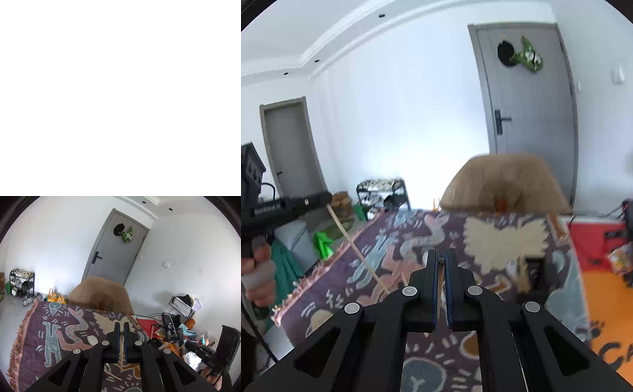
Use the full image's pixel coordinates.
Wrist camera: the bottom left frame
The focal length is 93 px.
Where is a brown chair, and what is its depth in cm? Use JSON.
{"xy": [99, 294], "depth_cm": 77.3}
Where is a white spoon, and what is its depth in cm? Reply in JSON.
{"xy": [92, 339], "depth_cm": 36.4}
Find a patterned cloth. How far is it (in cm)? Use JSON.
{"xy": [60, 331], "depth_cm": 33.1}
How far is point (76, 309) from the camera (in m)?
0.522
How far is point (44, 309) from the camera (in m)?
0.377
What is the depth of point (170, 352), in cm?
6.2
